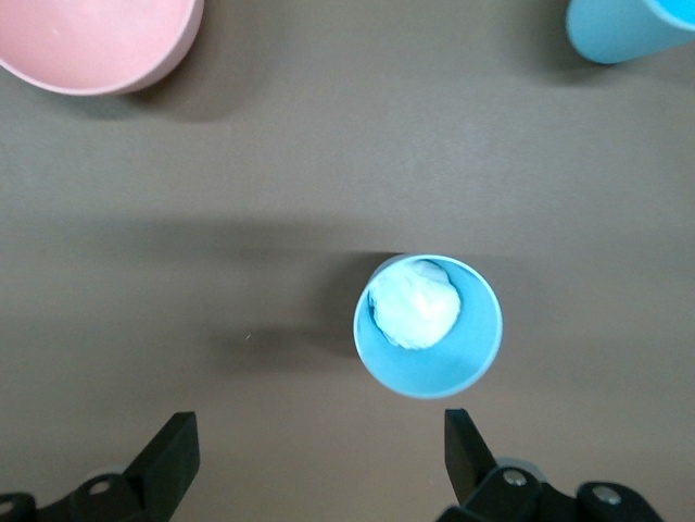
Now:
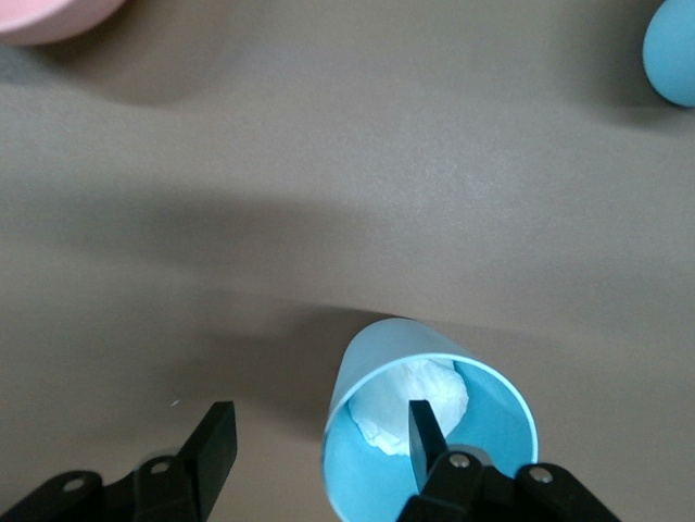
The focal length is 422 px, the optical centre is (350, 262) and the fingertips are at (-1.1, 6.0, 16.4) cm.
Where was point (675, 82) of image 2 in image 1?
[597, 46]
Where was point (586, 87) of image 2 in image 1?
[528, 60]
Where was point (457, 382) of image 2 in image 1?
[451, 290]
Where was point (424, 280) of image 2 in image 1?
[421, 223]
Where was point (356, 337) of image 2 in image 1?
[375, 271]
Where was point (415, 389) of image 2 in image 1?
[420, 299]
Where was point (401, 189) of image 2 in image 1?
[396, 158]
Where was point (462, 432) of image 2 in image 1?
[458, 332]
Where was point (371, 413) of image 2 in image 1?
[391, 319]
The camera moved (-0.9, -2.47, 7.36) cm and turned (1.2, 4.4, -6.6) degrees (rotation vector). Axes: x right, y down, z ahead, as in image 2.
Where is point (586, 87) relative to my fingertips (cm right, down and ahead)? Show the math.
Same point in image 1: (528, 60)
Lens distortion: small
With the camera's turn undone = (528, 60) rotated by (-1.2, -4.4, 6.6) degrees = (510, 96)
Parallax in x = 510 − 586 = -76 px
Pixels from centre = 510 − 350 = 160 px
Depth = (focal length × move right − pixels from centre × move ahead) / parallax = (422 × (-0.9) − 160 × 7.36) / (-76) = (-379.8 − 1177.6) / (-76) = -1557.4 / (-76) = 20.5 cm
Right of the camera ≈ 11.7 cm
Down from the camera ≈ -8.6 cm
Offset = (right, down, depth) − fingertips = (11.7, -8.6, 20.5) − (-1.1, 6.0, 16.4) = (12.8, -14.6, 4.1) cm
Between the fingers? no
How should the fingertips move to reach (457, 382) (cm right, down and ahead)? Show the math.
Same point in image 1: (451, 290)
Lens distortion: small
With the camera's turn undone = (451, 290) rotated by (-1.2, -4.4, 6.6) degrees = (413, 308)
Parallax in y = 308 − 382 = -74 px
Pixels from centre = 308 − 262 = 46 px
Depth = (focal length × move down − pixels from centre × move ahead) / parallax = (422 × (-2.47) − 46 × 7.36) / (-74) = (-1042.34 − 338.56) / (-74) = -1380.9 / (-74) = 18.7 cm
Right of the camera = (x − centre x) × depth / focal length = (457 − 350) × 18.7 / 422 = 4.7 cm
Down from the camera = (y − centre y) × depth / focal length = (382 − 262) × 18.7 / 422 = 5.3 cm
Offset = (right, down, depth) − fingertips = (4.7, 5.3, 18.7) − (-1.1, 6.0, 16.4) = (5.8, -0.7, 2.3) cm
Between the fingers? no
